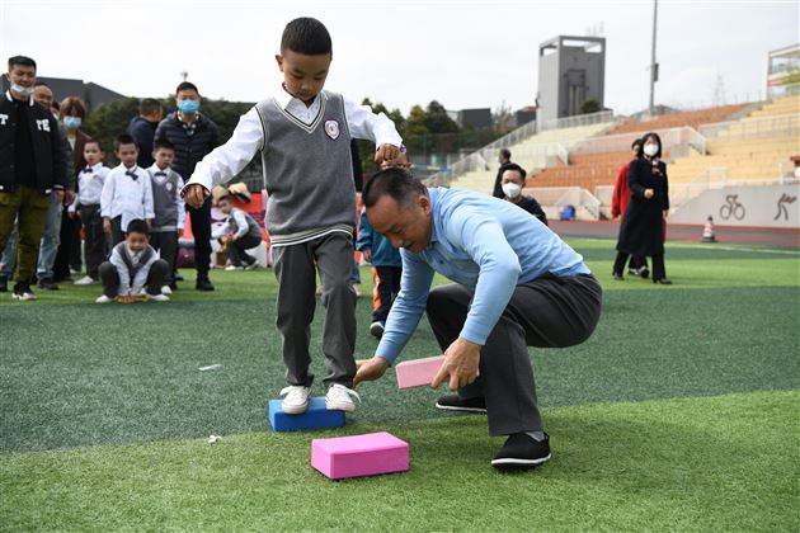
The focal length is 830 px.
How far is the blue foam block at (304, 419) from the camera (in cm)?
350.8
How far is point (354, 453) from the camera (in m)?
2.839
